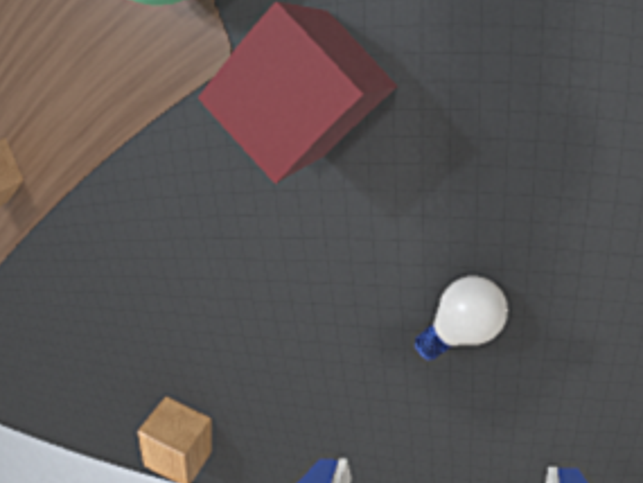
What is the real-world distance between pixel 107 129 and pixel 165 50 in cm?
7.3

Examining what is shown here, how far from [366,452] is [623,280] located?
0.225 metres

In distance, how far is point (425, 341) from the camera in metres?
0.260

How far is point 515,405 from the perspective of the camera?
279 mm

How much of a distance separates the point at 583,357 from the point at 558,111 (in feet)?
0.478

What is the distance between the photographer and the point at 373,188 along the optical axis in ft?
0.865

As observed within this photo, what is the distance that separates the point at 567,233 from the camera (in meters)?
0.230

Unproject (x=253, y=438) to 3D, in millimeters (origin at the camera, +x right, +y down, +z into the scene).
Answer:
(-63, 158, 381)

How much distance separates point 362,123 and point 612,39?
0.132 meters

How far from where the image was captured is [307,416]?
13.66 inches

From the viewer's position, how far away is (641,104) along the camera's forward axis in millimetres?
193

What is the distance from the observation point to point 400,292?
280 millimetres

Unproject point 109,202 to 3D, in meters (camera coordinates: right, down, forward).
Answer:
(-0.158, -0.034, 0.341)

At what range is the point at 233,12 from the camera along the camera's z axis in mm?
258
